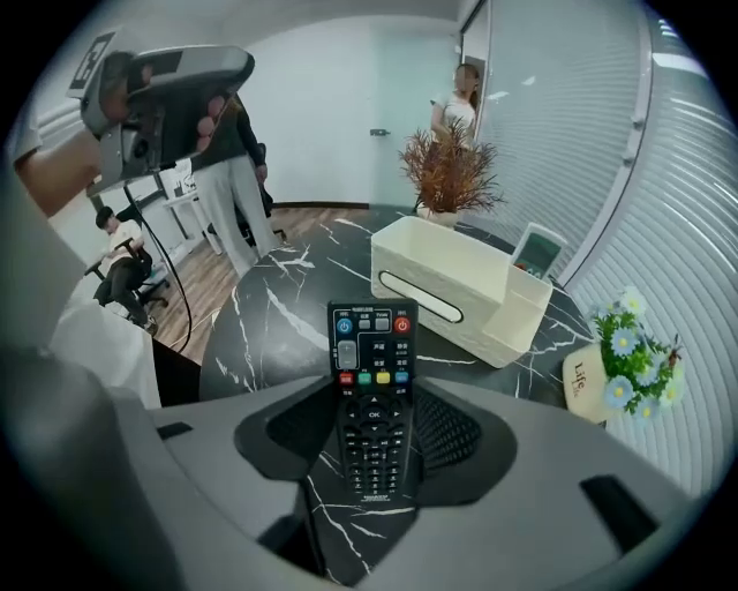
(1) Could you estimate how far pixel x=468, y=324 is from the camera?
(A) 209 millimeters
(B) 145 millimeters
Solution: A
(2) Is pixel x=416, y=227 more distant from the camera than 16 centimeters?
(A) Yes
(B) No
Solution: A
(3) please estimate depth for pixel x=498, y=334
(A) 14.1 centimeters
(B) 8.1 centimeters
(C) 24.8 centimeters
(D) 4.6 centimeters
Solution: C
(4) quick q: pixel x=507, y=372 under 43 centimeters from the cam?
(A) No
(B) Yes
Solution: B
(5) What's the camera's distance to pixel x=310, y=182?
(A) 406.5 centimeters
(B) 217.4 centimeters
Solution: B
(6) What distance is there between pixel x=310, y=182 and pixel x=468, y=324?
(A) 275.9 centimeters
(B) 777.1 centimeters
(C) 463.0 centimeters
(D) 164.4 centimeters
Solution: A
